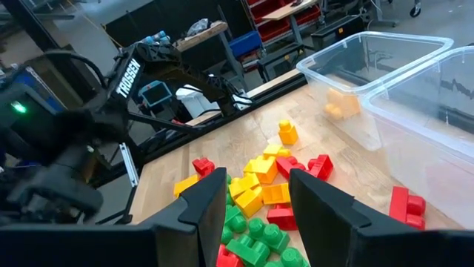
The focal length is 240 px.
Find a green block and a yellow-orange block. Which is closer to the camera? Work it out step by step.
Green block: at (265, 233), depth ≈ 38.0 cm
Yellow-orange block: at (275, 193), depth ≈ 44.5 cm
Comparison: 38.0 < 44.5
Closer: green block
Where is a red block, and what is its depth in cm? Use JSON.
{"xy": [407, 204], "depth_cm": 31.8}
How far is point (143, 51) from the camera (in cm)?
53.3
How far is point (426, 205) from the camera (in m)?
0.337
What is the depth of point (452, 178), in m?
0.260
